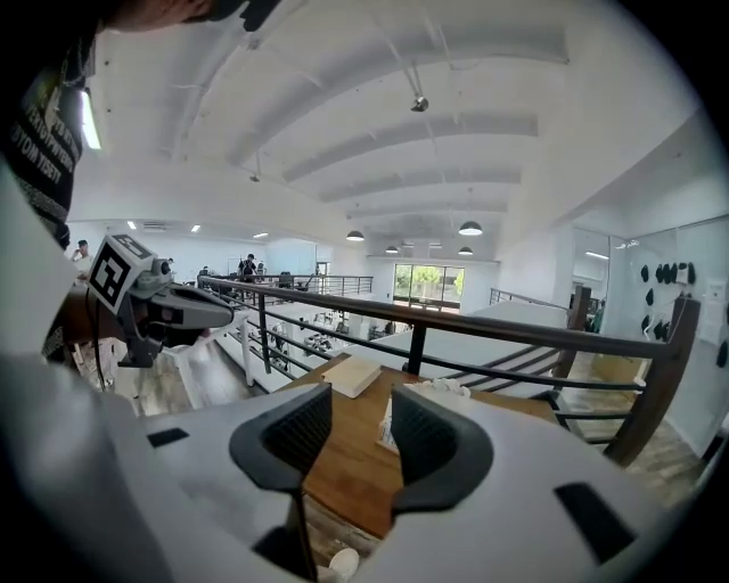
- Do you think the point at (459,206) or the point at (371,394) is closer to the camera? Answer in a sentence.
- It looks like the point at (371,394) is nearer.
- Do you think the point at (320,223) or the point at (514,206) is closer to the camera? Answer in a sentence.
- It looks like the point at (514,206) is nearer.
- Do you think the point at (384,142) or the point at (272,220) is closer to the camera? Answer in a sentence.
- It looks like the point at (384,142) is nearer.
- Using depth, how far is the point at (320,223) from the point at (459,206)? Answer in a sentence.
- It's about 4.18 m.
